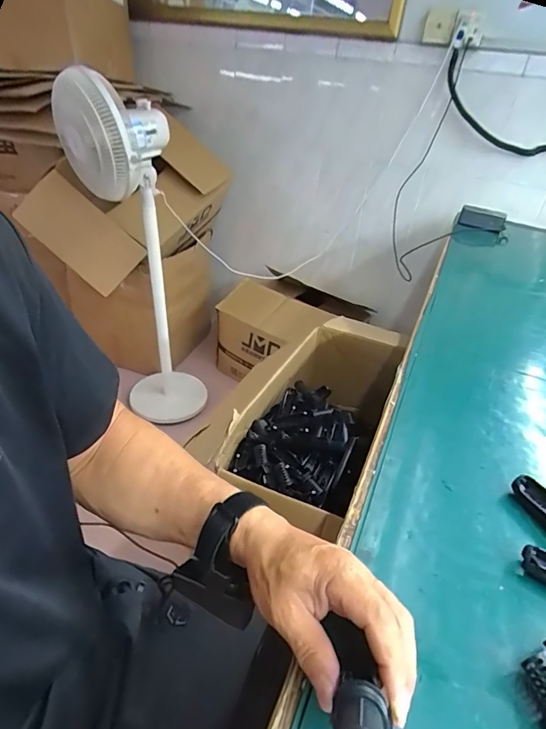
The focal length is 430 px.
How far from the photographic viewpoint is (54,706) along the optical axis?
34.4 centimetres

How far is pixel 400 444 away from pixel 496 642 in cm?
21.9

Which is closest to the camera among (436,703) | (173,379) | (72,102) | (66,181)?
(436,703)

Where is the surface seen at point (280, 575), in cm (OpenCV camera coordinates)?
(0.5, 14.8, 29.9)

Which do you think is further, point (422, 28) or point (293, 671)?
point (422, 28)

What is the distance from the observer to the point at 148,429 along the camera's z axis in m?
0.410

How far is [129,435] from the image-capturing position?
0.401 metres

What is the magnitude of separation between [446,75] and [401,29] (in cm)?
58.9

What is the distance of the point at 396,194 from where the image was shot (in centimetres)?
151.2

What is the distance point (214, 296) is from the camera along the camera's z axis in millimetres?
1837

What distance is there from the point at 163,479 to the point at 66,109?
1.060 meters

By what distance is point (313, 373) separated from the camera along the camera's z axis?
1068 millimetres

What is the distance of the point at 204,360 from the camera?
1903 millimetres

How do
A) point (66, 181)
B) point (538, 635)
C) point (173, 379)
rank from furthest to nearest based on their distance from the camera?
point (173, 379) > point (66, 181) > point (538, 635)

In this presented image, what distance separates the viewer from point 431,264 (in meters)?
1.381

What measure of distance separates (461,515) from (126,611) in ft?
1.204

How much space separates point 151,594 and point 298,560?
306 mm

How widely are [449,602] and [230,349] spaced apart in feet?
4.820

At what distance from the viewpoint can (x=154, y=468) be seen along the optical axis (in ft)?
1.264

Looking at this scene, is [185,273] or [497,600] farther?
[185,273]

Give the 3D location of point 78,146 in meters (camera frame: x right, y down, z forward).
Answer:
(-0.493, -0.554, 1.084)

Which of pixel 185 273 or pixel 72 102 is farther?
pixel 185 273

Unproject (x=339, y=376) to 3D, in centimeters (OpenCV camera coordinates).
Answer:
(16.0, 2.8, 103.1)
